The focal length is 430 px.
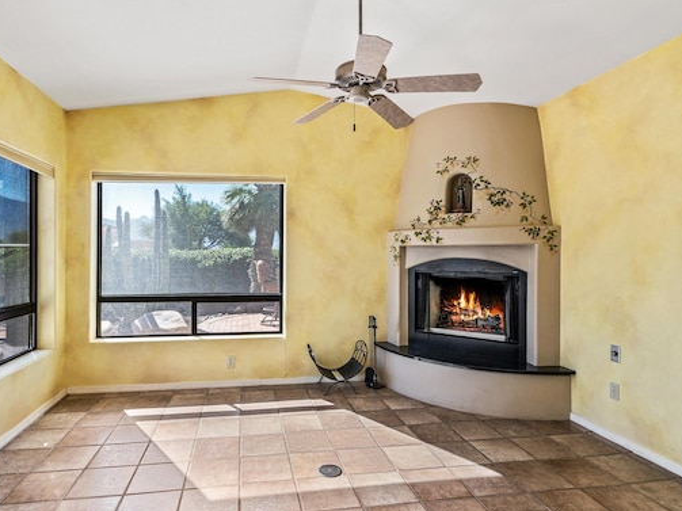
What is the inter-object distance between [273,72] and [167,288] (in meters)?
2.29

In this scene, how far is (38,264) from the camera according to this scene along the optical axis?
12.0ft

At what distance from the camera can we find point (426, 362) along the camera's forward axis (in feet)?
13.1

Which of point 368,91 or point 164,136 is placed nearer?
point 368,91

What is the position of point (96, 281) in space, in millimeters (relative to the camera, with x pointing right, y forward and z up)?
(-2381, 4080, -249)

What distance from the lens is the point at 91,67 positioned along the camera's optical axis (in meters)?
3.07

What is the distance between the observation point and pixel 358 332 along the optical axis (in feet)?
14.9

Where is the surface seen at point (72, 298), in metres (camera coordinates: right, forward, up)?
(-2.55, 3.96, -0.41)

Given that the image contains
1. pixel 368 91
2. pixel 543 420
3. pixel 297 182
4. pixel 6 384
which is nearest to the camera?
pixel 368 91

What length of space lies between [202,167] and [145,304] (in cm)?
146

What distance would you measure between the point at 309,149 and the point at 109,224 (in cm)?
212

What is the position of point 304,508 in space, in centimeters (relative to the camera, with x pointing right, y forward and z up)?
(-20, 236, -136)

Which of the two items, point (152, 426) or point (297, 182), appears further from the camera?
point (297, 182)

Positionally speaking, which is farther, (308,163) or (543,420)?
(308,163)

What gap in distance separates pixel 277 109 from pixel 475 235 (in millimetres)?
2261

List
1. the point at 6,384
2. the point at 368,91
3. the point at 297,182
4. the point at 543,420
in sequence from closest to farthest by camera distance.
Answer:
1. the point at 368,91
2. the point at 6,384
3. the point at 543,420
4. the point at 297,182

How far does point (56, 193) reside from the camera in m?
3.69

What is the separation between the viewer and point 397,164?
14.9 feet

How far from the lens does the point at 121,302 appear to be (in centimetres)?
412

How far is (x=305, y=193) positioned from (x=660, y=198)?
2.83m

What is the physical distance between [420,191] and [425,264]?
714 mm

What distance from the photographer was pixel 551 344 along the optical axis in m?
3.85

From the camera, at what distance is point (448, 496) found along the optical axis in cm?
254
